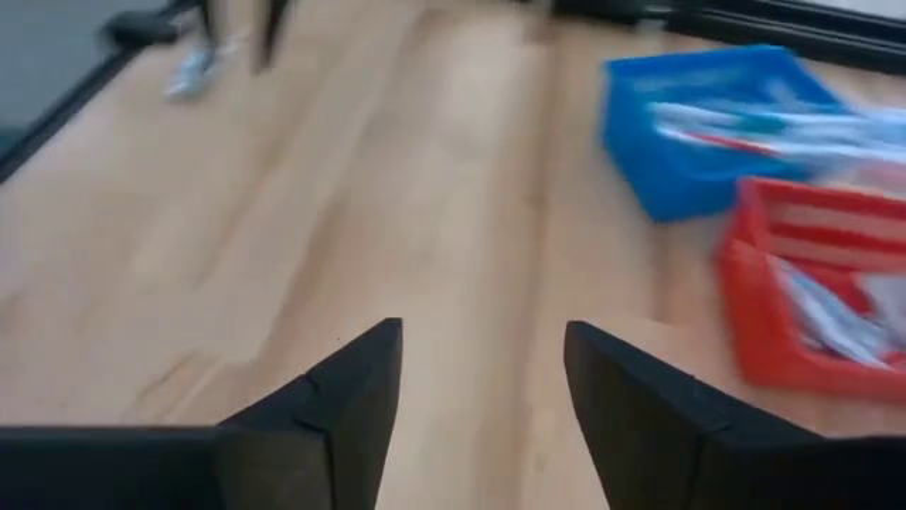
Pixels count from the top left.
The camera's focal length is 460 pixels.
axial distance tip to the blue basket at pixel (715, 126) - 8.5 inches
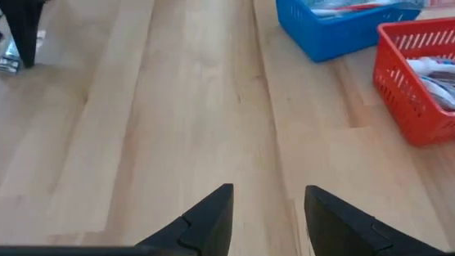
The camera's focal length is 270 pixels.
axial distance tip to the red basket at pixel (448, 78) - 6.1 inches
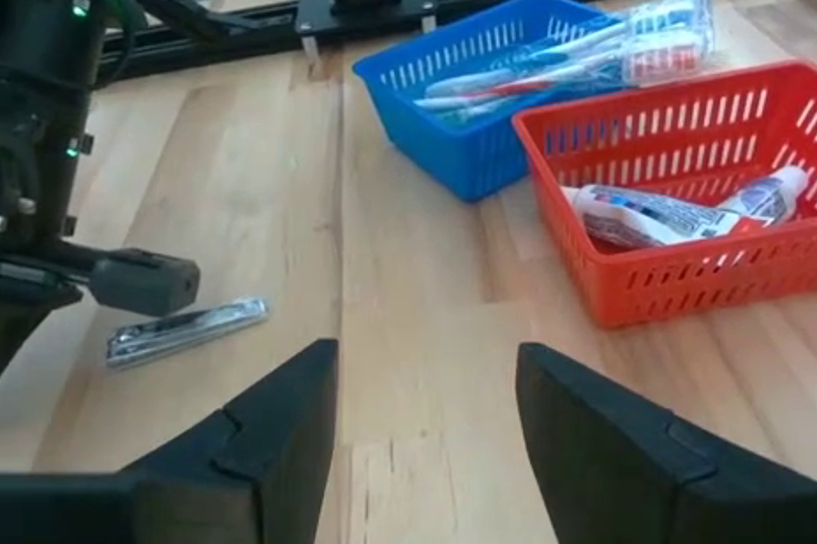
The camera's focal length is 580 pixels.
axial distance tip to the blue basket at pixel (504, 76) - 9.9 inches
